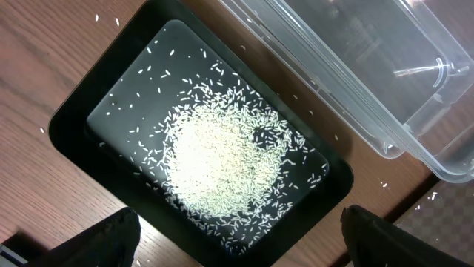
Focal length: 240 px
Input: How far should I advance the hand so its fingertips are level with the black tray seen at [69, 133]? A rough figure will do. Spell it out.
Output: sixteen centimetres
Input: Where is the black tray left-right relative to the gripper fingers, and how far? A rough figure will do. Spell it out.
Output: eighteen centimetres left
